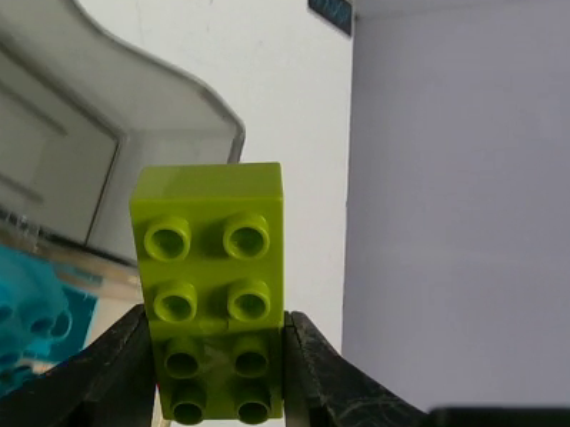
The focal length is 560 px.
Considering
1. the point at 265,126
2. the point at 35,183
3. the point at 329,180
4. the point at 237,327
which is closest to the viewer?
the point at 237,327

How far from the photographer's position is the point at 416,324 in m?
0.613

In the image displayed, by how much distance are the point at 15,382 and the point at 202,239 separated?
4.10 inches

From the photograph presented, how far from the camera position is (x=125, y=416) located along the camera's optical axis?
10.0 centimetres

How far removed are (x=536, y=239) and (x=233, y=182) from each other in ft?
1.686

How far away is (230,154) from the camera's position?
24.9cm

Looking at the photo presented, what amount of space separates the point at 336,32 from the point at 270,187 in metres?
0.445

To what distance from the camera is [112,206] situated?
265mm

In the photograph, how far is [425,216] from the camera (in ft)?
1.991

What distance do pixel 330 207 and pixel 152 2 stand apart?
0.290 metres

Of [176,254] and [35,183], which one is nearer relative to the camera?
[176,254]

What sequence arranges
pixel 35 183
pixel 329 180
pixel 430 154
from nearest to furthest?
pixel 35 183, pixel 329 180, pixel 430 154

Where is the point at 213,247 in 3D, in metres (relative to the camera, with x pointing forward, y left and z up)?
(0.115, 0.015, -0.007)

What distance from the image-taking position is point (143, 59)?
0.214m

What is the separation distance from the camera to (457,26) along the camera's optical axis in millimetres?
590

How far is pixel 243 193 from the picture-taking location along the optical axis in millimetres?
113

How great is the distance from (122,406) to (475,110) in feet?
1.808

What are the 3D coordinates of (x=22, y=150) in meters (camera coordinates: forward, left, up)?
(0.219, 0.106, 0.025)

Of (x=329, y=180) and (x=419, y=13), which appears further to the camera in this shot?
(x=419, y=13)

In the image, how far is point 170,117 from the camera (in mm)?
246

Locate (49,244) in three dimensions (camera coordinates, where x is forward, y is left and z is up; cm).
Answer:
(18.0, 7.8, -1.0)

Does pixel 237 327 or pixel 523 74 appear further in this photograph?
pixel 523 74

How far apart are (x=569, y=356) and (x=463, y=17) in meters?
0.348
